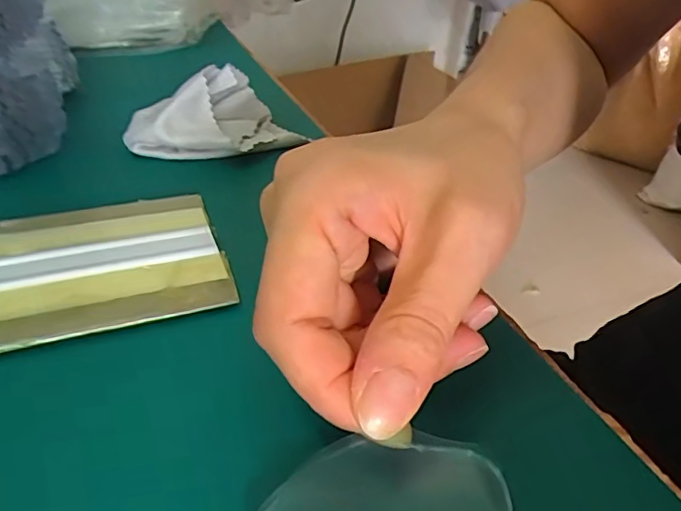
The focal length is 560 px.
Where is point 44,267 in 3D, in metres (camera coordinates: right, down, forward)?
(-0.106, 0.004, 0.201)

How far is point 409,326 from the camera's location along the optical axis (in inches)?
5.52

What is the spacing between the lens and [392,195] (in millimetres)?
150

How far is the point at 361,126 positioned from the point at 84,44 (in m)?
1.00

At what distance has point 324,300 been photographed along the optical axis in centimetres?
14.4

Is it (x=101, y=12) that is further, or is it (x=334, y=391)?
(x=101, y=12)

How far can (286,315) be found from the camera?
0.14 metres

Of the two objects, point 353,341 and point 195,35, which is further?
point 195,35

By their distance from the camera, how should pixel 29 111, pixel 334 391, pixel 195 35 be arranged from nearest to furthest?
1. pixel 334 391
2. pixel 29 111
3. pixel 195 35

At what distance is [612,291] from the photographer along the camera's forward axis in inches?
69.01

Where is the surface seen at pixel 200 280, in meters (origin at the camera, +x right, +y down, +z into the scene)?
(-0.051, 0.009, 0.203)

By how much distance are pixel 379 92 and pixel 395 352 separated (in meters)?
1.22

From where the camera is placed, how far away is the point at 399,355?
13.8 centimetres

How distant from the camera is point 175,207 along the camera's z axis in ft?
0.78

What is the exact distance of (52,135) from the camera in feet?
0.89

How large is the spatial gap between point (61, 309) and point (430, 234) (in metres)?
0.12

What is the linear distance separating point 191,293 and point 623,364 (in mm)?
263

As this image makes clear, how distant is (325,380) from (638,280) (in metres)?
1.87

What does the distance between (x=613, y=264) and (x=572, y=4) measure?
1624mm

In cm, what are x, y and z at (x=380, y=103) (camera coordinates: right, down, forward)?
(9.5, -36.4, 134.3)

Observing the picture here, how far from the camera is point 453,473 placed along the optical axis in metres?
0.16

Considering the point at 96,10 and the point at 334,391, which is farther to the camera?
the point at 96,10

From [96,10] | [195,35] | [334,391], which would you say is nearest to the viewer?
[334,391]
